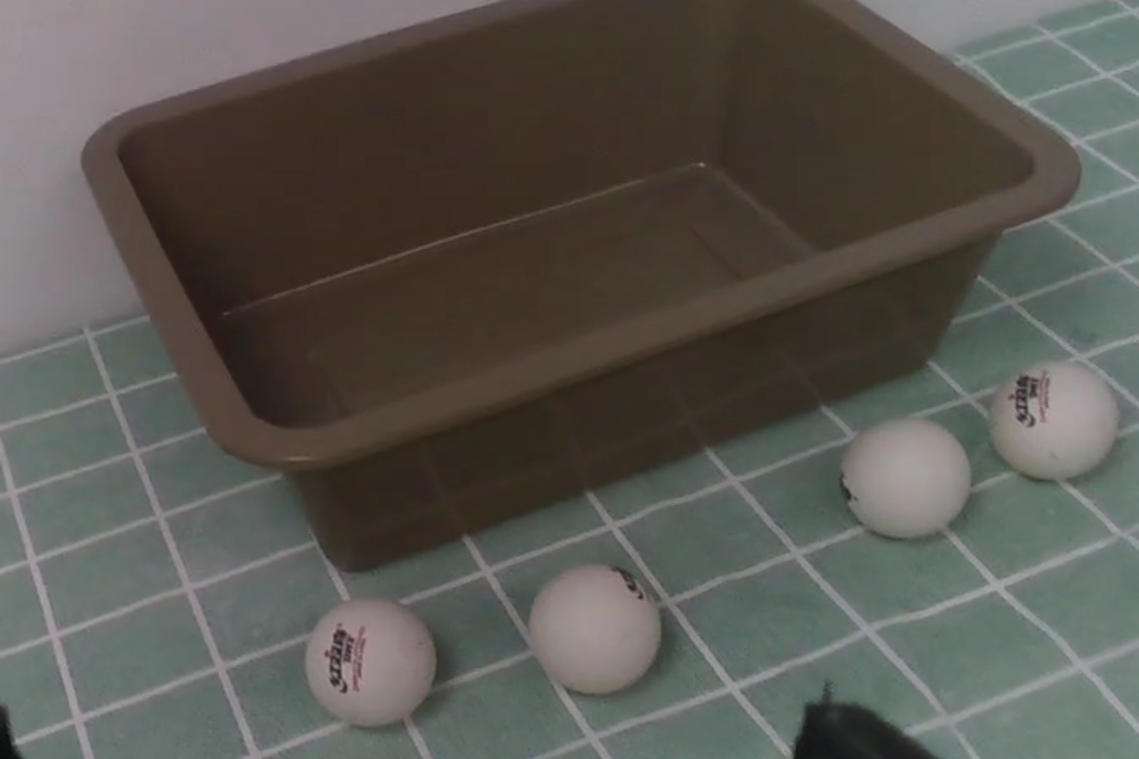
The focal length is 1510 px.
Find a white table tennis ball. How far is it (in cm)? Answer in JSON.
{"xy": [907, 465], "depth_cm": 48.7}
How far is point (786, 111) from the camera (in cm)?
62.9
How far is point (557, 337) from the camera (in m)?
0.602
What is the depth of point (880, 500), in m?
0.490
